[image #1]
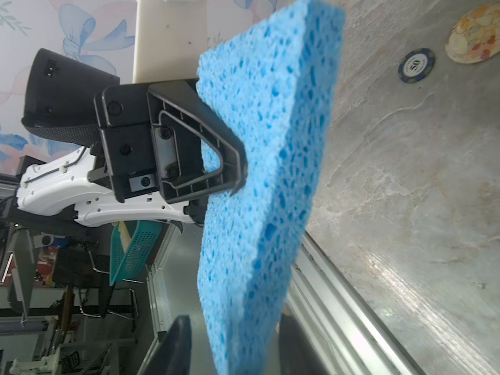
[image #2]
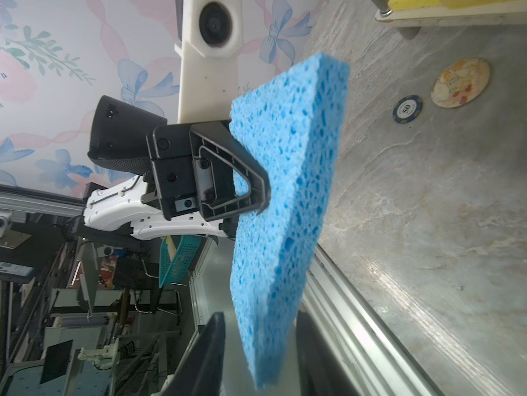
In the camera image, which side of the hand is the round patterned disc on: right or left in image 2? right
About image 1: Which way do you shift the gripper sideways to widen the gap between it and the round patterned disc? left
